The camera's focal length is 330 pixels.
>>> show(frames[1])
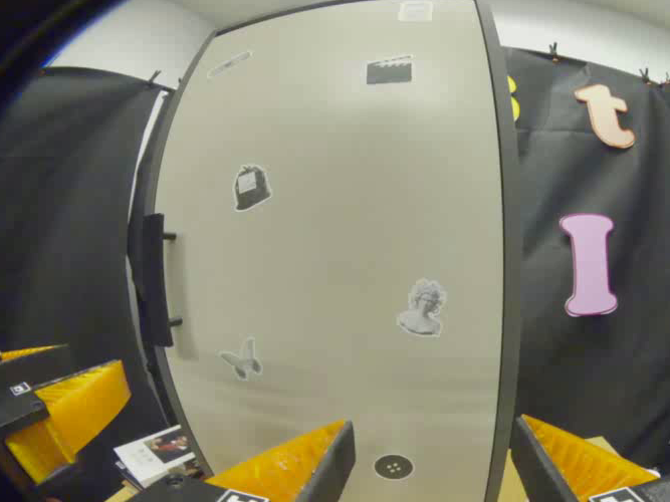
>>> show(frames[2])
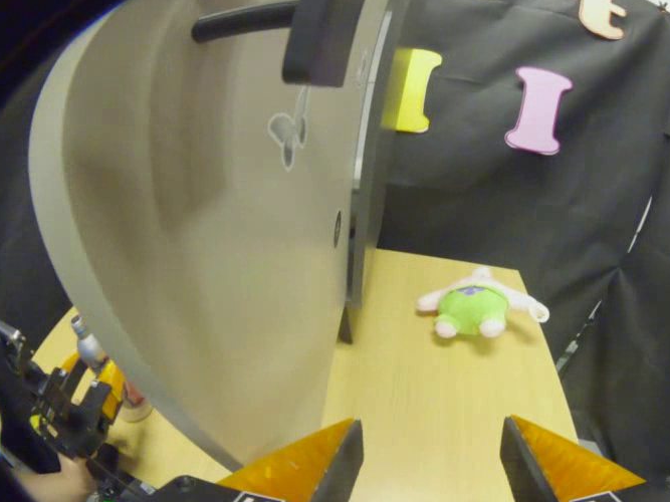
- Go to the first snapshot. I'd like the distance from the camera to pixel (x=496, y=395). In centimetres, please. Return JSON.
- {"result_cm": 21}
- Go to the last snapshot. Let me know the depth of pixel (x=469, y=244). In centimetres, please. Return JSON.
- {"result_cm": 87}
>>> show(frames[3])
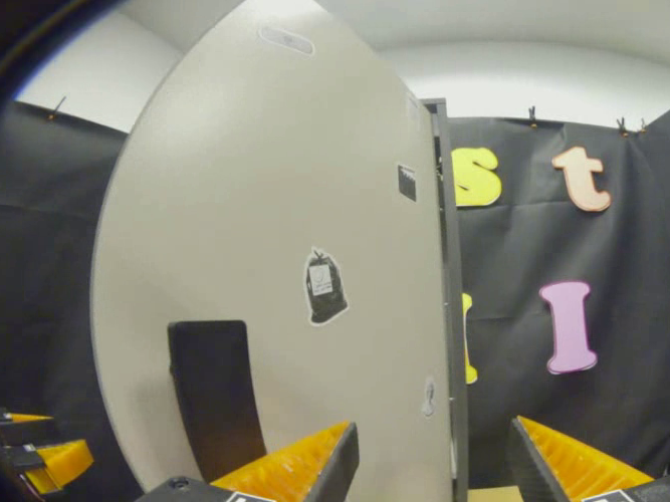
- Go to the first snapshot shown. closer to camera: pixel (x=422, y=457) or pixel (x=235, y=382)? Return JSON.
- {"result": "pixel (x=422, y=457)"}
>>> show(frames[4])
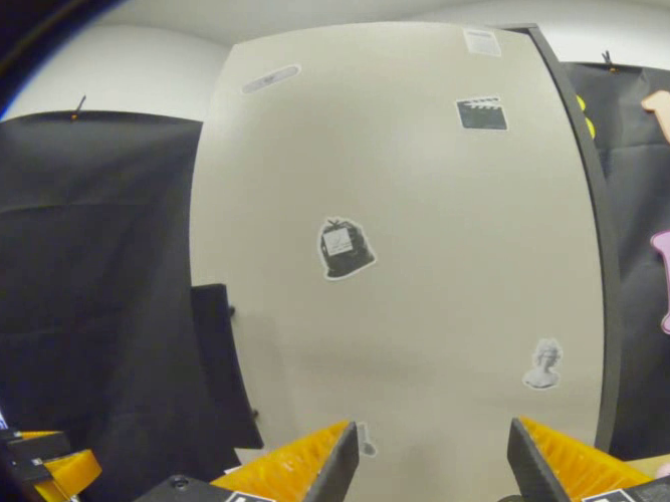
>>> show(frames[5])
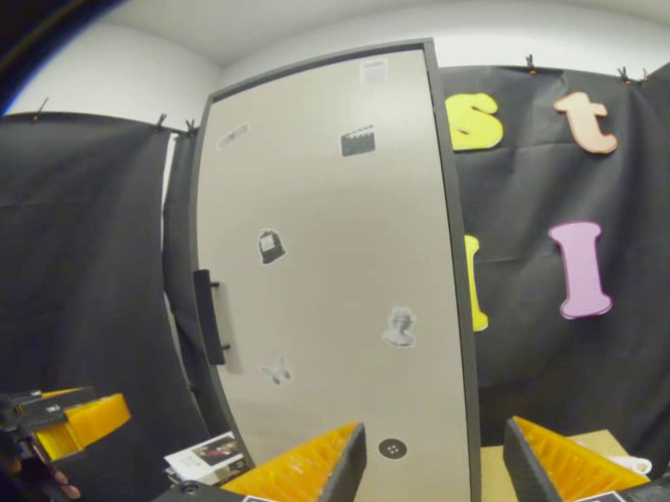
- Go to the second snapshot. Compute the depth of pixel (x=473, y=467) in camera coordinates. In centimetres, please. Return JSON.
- {"result_cm": 32}
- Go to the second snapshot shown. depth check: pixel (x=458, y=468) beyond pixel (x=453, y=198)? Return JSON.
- {"result": false}
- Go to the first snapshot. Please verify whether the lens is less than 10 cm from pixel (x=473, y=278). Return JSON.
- {"result": false}
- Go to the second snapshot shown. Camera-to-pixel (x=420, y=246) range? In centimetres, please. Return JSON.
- {"result_cm": 93}
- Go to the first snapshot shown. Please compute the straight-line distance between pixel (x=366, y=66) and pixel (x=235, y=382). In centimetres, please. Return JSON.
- {"result_cm": 37}
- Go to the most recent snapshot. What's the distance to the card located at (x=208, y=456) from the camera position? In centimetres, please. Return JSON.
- {"result_cm": 51}
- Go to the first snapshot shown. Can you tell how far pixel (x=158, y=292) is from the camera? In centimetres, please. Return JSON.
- {"result_cm": 28}
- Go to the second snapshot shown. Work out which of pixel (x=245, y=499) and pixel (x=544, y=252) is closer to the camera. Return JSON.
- {"result": "pixel (x=245, y=499)"}
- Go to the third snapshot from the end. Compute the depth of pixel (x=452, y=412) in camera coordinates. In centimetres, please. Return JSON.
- {"result_cm": 32}
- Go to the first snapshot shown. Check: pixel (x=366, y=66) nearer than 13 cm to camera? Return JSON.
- {"result": false}
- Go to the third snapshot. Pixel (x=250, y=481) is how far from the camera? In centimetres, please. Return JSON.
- {"result_cm": 8}
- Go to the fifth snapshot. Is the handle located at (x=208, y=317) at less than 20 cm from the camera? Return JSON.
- {"result": false}
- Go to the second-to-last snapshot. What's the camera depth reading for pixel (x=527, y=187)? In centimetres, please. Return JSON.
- {"result_cm": 24}
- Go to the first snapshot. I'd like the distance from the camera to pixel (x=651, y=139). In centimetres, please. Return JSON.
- {"result_cm": 56}
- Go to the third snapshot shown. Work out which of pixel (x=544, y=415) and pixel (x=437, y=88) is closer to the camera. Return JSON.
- {"result": "pixel (x=544, y=415)"}
